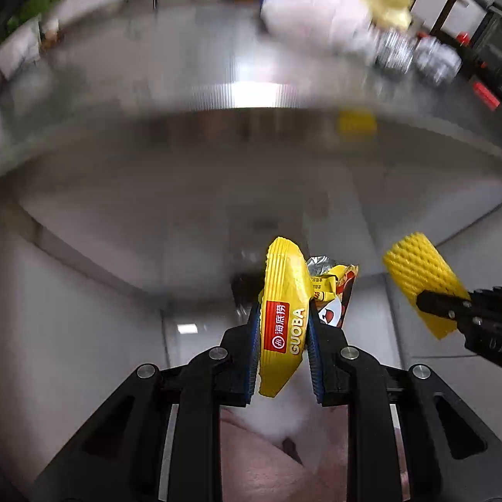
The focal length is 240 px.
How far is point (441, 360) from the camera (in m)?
0.63
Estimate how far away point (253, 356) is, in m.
0.08
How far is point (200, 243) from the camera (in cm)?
34.5
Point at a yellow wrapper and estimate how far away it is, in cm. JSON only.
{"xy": [287, 293], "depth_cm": 10.6}
